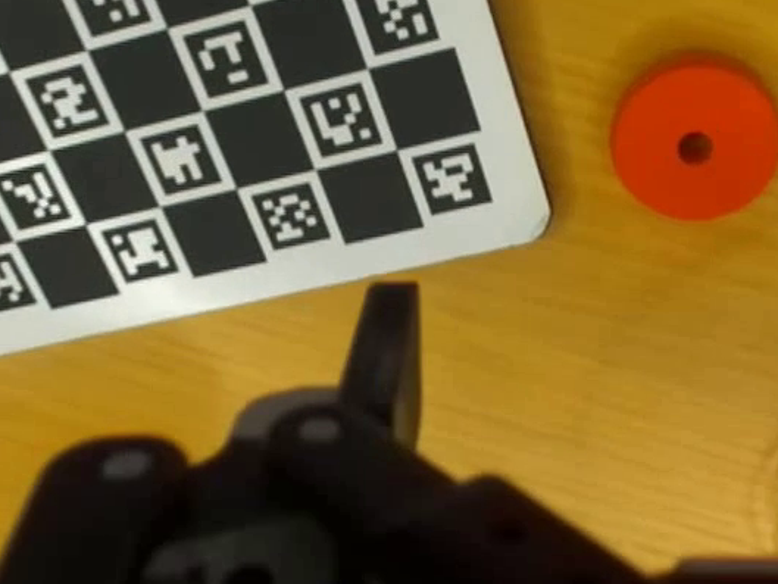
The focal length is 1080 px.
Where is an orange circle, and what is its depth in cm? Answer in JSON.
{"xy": [697, 121], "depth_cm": 23.4}
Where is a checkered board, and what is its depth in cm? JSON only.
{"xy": [37, 77], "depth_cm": 24.5}
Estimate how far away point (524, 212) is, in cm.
24.9
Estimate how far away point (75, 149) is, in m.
0.253
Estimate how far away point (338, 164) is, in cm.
24.8
